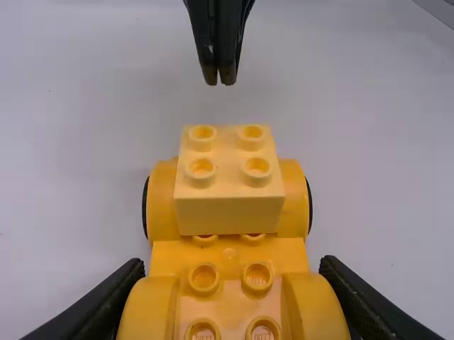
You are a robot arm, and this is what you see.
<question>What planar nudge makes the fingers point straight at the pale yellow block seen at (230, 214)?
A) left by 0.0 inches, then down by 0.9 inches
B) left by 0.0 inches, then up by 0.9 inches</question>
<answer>B) left by 0.0 inches, then up by 0.9 inches</answer>
